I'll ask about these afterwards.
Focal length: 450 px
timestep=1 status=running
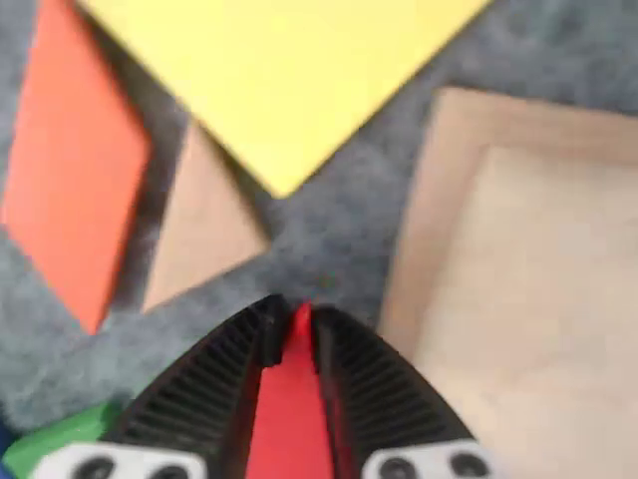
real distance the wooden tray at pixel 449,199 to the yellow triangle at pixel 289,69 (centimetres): 4.6
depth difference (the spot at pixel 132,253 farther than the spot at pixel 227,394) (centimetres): 2.8
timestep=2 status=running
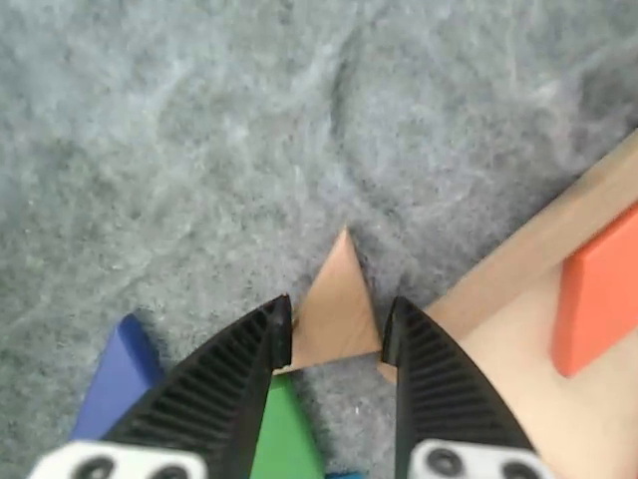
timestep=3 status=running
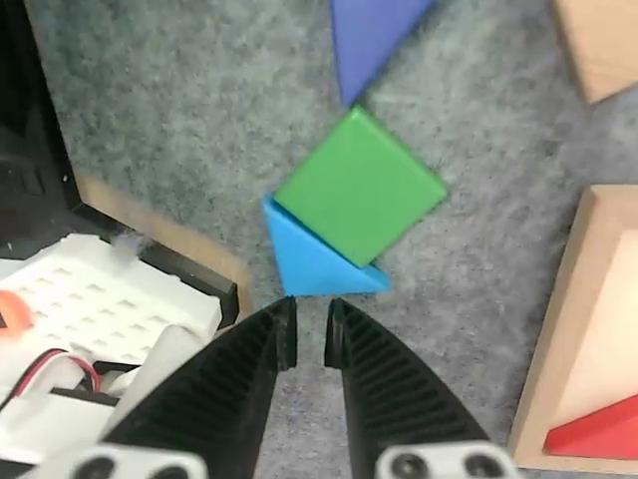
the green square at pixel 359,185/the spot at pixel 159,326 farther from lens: spot at pixel 159,326
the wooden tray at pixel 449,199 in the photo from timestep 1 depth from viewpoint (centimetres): 10.5
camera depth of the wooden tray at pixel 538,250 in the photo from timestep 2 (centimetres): 11.8
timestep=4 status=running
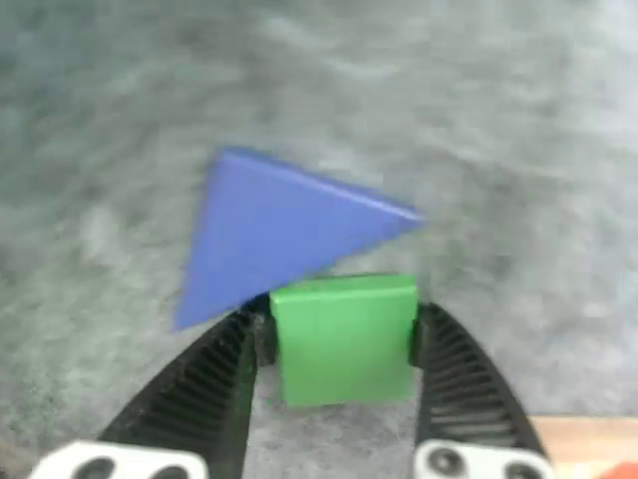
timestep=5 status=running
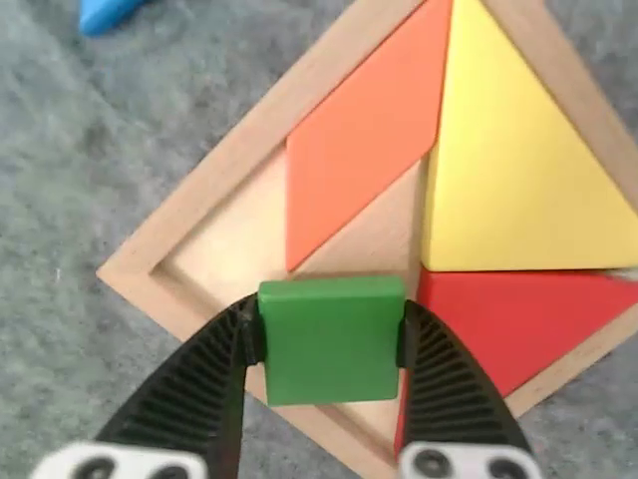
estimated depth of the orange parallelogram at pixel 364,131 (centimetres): 10.8
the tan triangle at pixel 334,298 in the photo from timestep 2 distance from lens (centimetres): 12.3
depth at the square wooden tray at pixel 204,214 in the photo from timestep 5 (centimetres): 11.5
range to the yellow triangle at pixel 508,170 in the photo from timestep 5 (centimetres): 11.3
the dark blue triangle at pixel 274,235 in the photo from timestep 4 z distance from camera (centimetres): 10.3
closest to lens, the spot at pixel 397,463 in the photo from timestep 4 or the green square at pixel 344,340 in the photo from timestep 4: green square at pixel 344,340 in the photo from timestep 4
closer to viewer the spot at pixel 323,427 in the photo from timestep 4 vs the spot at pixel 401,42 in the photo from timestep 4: spot at pixel 401,42 in the photo from timestep 4
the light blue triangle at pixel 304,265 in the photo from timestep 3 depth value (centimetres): 14.2
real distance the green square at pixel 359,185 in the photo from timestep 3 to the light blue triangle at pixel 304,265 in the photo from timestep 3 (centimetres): 3.2
